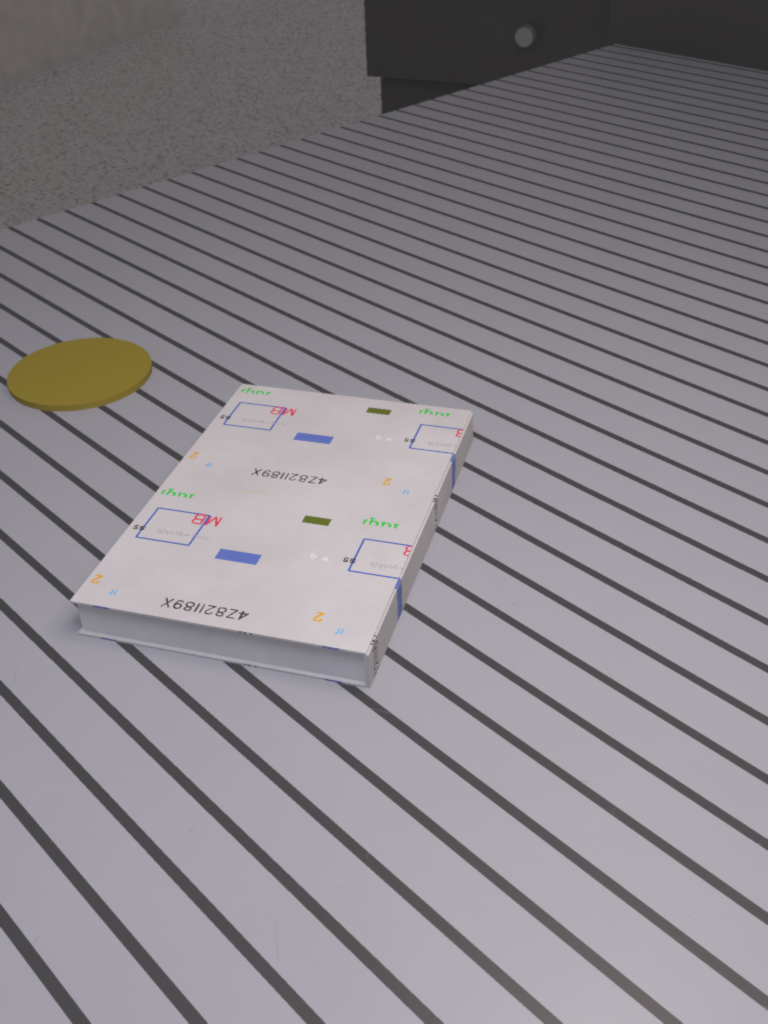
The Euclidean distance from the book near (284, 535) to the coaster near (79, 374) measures 23.3 cm.
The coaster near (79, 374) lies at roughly 65.3 cm from the camera.
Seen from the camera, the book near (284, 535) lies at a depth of 49.0 cm.
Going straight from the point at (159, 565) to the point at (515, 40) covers 119.9 cm.
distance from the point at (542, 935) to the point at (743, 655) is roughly 15.9 cm
